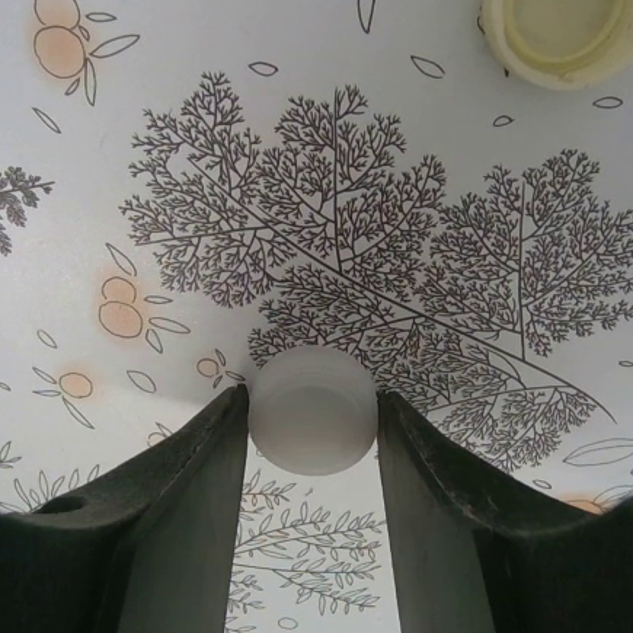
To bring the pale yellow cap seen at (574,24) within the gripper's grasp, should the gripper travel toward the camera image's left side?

no

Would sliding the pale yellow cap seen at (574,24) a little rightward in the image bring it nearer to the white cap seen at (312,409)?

no

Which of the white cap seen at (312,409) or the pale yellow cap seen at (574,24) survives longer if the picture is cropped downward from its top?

the white cap

